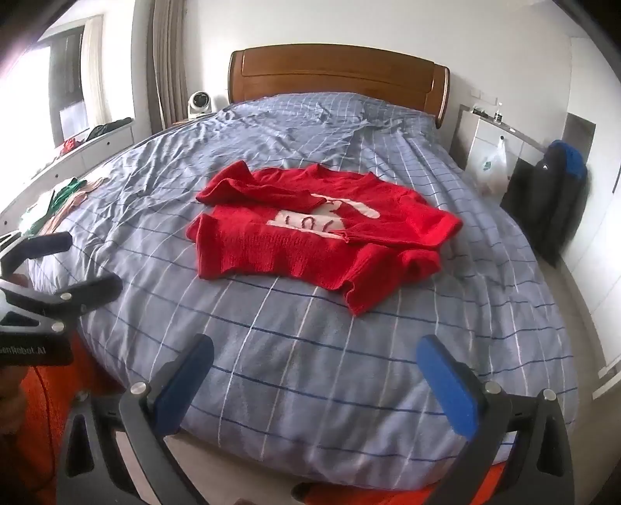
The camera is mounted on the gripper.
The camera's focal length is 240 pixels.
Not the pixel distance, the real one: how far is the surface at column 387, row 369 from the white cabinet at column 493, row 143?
Around 1.695 m.

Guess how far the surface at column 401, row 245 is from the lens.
Around 0.301 m.

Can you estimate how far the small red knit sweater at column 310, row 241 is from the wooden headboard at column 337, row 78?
Around 1.732 m.

